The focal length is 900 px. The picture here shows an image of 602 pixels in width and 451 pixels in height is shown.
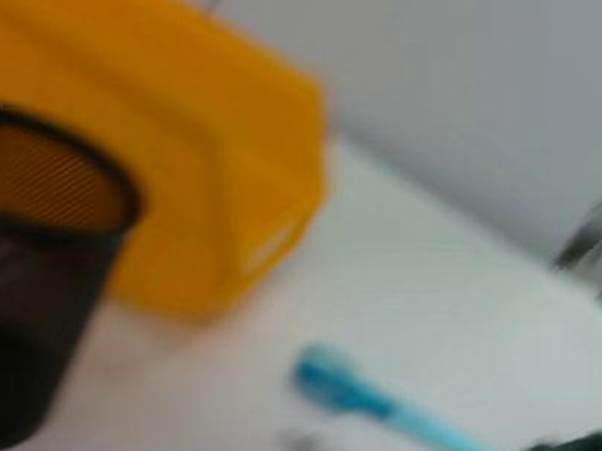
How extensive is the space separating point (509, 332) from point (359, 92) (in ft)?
0.938

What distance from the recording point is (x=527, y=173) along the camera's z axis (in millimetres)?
842

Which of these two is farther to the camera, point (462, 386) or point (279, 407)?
point (462, 386)

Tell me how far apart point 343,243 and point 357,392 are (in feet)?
1.012

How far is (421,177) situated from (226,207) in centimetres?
35.5

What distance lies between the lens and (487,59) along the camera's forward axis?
2.665 ft

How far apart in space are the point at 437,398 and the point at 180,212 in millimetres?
252

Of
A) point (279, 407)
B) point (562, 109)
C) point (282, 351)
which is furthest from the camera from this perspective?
point (562, 109)

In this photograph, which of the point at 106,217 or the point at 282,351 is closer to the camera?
the point at 106,217

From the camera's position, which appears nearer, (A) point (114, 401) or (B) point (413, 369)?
(A) point (114, 401)

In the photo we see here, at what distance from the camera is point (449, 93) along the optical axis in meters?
0.825

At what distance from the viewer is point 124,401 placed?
464mm

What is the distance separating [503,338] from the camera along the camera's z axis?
868 mm

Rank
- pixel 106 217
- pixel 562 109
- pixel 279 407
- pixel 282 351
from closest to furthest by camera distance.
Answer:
pixel 106 217, pixel 279 407, pixel 282 351, pixel 562 109

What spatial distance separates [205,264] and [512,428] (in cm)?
29.1

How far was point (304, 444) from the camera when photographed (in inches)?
20.10

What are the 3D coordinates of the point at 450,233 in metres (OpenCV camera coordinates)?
(0.147, 0.008, 0.880)

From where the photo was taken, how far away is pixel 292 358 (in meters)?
0.605

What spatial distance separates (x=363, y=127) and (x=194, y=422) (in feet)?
1.425

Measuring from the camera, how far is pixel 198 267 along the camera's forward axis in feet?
1.766

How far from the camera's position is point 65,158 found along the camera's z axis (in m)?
0.440

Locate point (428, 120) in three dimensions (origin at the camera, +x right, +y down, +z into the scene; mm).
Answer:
(119, -98, 834)

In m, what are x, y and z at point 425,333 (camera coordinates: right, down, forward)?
(0.108, 0.095, 0.779)
